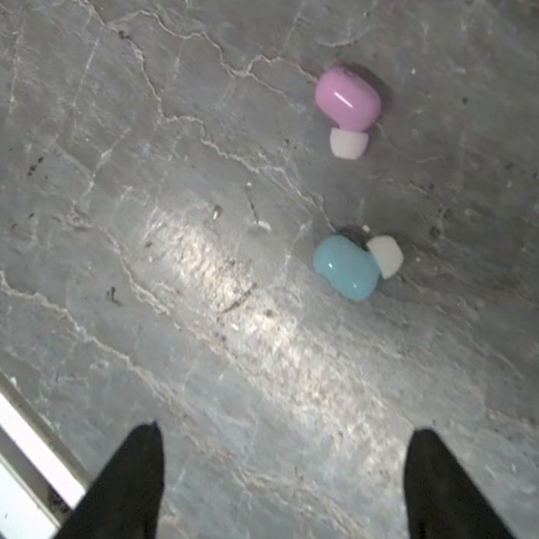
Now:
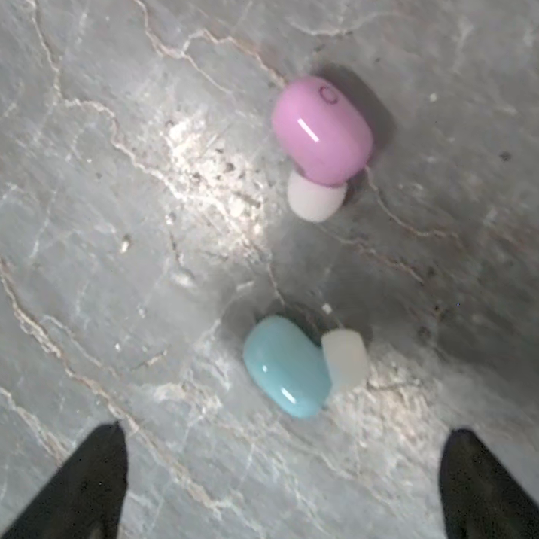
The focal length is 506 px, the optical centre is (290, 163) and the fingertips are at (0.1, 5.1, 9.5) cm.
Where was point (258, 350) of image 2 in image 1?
[324, 256]
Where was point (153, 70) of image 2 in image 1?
[228, 87]
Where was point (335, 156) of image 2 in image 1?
[360, 109]
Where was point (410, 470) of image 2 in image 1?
[444, 338]
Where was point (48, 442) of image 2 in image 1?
[161, 391]
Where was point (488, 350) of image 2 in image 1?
[479, 233]
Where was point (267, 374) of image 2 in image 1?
[333, 270]
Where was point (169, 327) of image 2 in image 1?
[253, 270]
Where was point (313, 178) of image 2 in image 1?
[347, 127]
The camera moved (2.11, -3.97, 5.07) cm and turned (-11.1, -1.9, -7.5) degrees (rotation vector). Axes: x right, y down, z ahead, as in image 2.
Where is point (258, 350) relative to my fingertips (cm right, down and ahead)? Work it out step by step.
In image 1: (324, 256)
Lens distortion: small
With the camera's turn undone = (324, 256) rotated by (11.1, 1.9, 7.5) degrees = (334, 162)
Parallax in y = 162 - 350 = -188 px
Pixels from centre = 162 - 163 = -1 px
Depth = (focal length * move down - pixels from centre * move ahead) / parallax = (506 * (-3.97) - (-1) * 5.07) / (-188) = (-2008.82 - (-5.07)) / (-188) = -2003.75 / (-188) = 10.7 cm
Right of the camera: about -0.7 cm
Down from the camera: about 3.7 cm
Offset = (right, down, depth) - fingertips = (-0.7, 3.7, 10.7) - (0.1, 5.1, 9.5) = (-0.8, -1.4, 1.2) cm
Would closing now pinch that exact spot? no
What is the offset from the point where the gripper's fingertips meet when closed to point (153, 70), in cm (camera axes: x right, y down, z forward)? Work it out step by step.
In image 1: (228, 87)
Lens distortion: small
With the camera's turn undone = (228, 87) rotated by (11.1, 1.9, 7.5) degrees = (260, -24)
Parallax in x = 260 - 153 = 107 px
Pixels from centre = 260 - 290 = -30 px
Depth = (focal length * move right - pixels from centre * move ahead) / parallax = (506 * 2.11 - (-30) * 5.07) / 107 = (1067.66 - (-152.1)) / 107 = 1219.76 / 107 = 11.4 cm
Right of the camera = (x - centre x) * depth / focal length = (153 - 290) * 11.4 / 506 = -3.1 cm
Down from the camera = (y - centre y) * depth / focal length = (70 - 163) * 11.4 / 506 = -2.1 cm
Offset = (right, down, depth) - fingertips = (-3.1, -2.1, 11.4) - (0.1, 5.1, 9.5) = (-3.2, -7.2, 1.9) cm
Would closing now pinch that exact spot? no
